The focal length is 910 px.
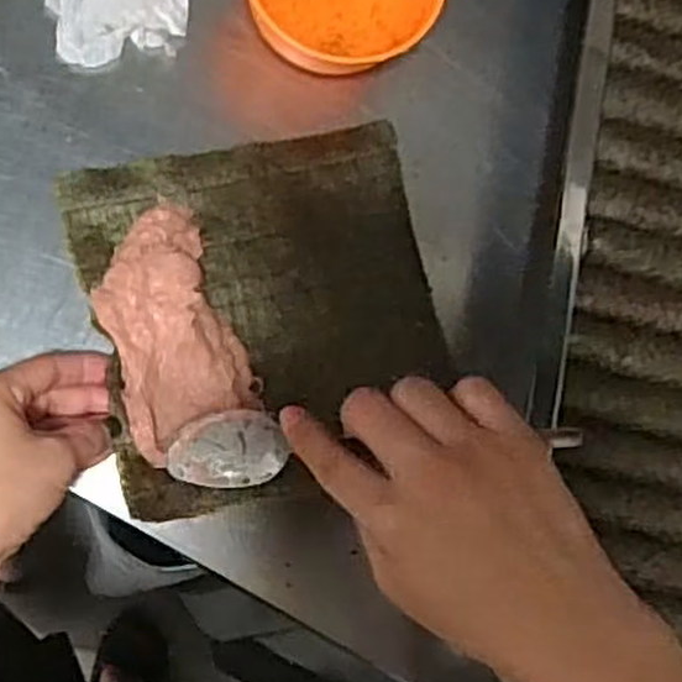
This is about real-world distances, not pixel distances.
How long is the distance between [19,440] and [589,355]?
0.970ft

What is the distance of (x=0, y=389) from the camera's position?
0.377 meters

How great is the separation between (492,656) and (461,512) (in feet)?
0.179

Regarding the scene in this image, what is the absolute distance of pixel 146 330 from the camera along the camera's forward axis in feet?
1.446

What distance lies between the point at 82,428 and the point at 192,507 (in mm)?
64

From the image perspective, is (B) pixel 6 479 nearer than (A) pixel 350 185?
Yes

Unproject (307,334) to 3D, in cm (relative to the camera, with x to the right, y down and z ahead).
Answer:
(-2.0, -0.3, 48.7)

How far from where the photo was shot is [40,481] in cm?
35.8

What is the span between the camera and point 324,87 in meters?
0.526

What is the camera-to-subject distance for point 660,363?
20.33 inches

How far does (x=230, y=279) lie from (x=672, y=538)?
0.258 m

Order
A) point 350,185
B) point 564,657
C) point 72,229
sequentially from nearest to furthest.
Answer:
point 564,657, point 72,229, point 350,185

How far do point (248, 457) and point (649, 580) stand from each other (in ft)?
0.705

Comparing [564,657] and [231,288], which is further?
[231,288]

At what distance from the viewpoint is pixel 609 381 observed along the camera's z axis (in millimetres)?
503

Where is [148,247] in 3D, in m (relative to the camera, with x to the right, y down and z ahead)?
(-0.097, -0.046, 0.451)

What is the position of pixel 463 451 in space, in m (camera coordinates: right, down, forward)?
(0.042, 0.041, 0.343)

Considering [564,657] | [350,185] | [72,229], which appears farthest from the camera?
[350,185]

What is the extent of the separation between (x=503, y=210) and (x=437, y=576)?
0.265 meters

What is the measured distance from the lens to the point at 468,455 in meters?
0.342

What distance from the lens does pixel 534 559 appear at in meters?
0.333

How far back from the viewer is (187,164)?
19.37 inches
